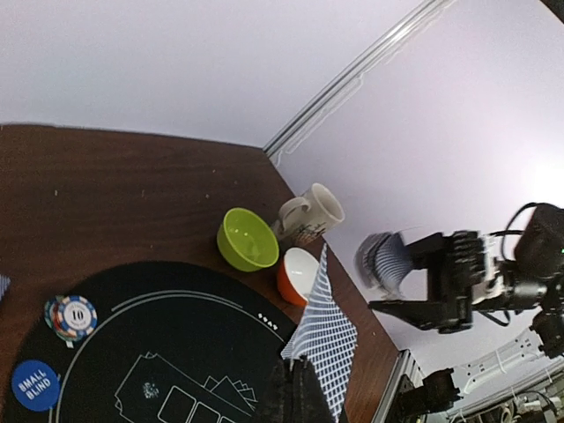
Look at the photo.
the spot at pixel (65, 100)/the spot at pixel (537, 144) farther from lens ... the spot at pixel (537, 144)
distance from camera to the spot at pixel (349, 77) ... 758 mm
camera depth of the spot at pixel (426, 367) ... 734 mm
